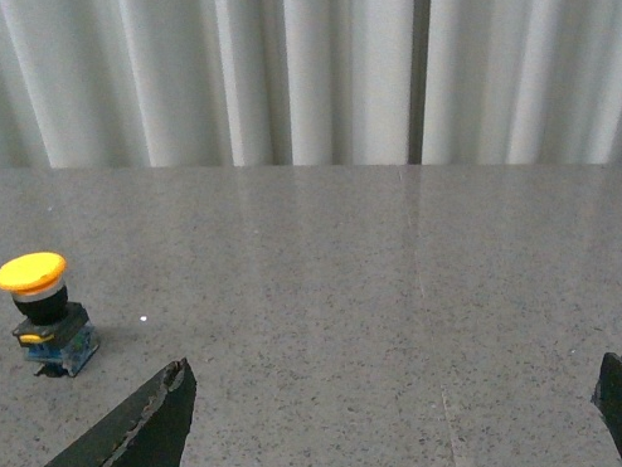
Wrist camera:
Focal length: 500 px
How much lateral travel brings the tool tip in line with the yellow button at column 33, row 272, in inches?

7.7 inches to the left

How much does the wrist need to advance for the fingertips to be even with the yellow button at column 33, row 272, in inches?

about 7.1 inches

